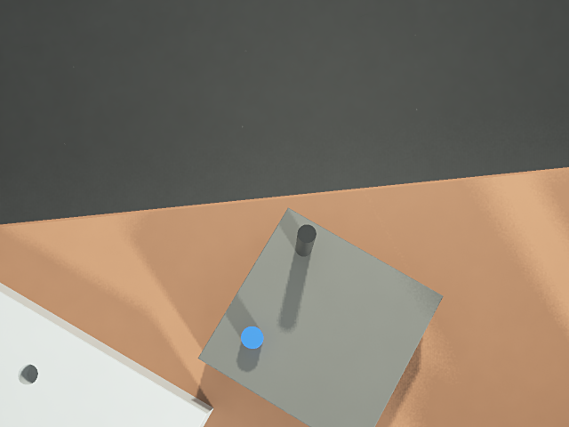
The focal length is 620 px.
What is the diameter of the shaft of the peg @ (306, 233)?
About 0.9 centimeters

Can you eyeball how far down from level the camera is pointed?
About 77 deg

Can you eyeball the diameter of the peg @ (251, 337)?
About 1.1 centimeters

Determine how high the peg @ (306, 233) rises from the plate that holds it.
About 4.2 centimeters

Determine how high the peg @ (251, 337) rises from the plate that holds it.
About 1.2 centimeters

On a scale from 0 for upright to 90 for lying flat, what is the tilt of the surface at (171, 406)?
About 90 deg

